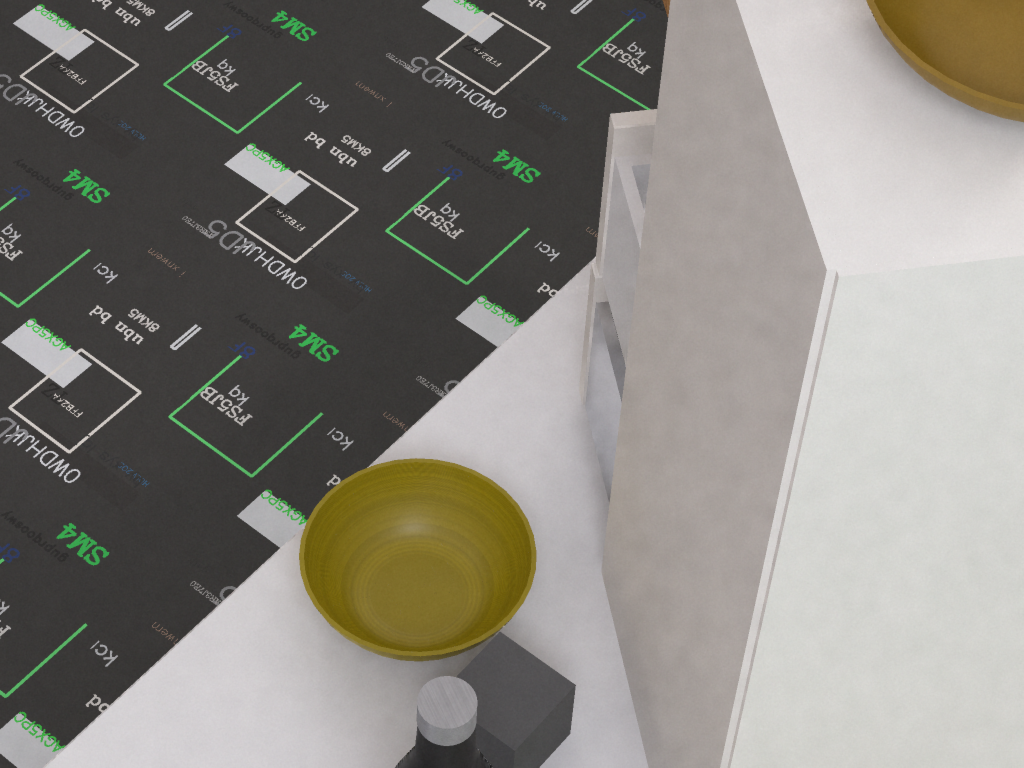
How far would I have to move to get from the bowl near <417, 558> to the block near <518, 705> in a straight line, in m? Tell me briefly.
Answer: About 0.16 metres.
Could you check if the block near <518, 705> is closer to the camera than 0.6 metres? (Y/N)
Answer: N
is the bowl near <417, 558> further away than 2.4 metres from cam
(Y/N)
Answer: N
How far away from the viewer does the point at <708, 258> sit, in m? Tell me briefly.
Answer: Close to 1.14 metres.
